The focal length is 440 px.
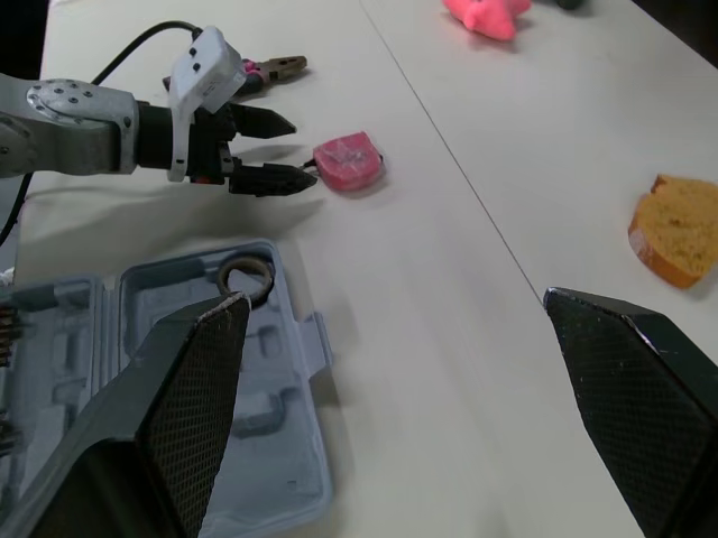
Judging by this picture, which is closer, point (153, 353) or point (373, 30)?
point (153, 353)

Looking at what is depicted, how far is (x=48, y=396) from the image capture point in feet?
0.934

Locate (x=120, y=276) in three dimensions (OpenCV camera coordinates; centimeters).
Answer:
(-17.8, 0.6, 32.3)

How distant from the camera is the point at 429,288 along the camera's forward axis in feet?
1.164

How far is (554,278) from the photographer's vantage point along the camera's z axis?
0.368m

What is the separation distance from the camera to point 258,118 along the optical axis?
0.404 metres

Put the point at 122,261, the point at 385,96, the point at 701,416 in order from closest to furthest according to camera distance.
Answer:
the point at 701,416
the point at 122,261
the point at 385,96

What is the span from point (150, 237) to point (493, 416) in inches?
11.89

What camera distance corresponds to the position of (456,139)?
0.458 meters

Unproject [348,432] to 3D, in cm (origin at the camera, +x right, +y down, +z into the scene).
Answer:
(-0.8, 10.8, 28.7)

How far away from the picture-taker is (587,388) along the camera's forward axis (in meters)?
0.086

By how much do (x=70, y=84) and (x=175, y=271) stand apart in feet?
0.484

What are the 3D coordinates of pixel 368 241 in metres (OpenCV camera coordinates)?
(0.006, -0.023, 0.377)

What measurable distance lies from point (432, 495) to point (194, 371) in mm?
244

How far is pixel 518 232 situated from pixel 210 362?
0.361 meters

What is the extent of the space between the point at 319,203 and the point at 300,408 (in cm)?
18.6

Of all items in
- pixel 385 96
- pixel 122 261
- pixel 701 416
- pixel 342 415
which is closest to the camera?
pixel 701 416

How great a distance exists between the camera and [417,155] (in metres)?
0.441

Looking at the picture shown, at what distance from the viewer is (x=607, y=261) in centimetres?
38.1

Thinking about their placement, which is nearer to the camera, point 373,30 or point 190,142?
point 190,142

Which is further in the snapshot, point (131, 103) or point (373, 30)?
point (373, 30)

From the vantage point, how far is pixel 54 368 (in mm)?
295

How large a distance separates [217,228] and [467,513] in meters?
0.284
